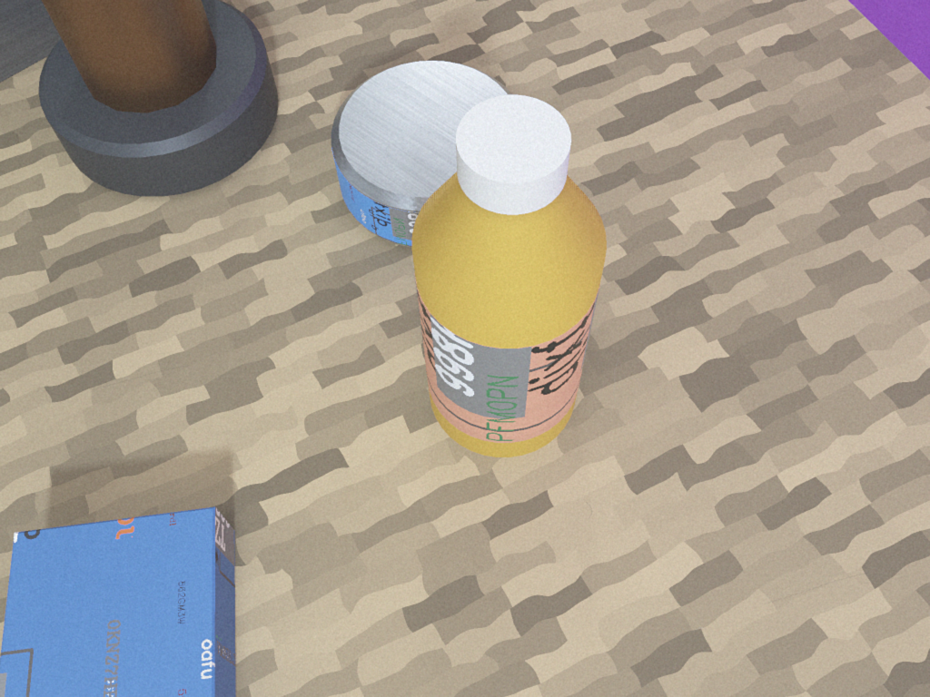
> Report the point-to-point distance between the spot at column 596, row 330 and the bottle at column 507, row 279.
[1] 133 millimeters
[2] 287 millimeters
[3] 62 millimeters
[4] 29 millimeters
1
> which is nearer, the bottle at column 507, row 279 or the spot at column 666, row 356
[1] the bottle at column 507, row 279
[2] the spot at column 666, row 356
1
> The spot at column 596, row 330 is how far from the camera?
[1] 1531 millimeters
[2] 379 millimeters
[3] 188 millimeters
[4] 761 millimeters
2
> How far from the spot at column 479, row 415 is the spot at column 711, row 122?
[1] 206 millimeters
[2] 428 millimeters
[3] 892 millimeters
1
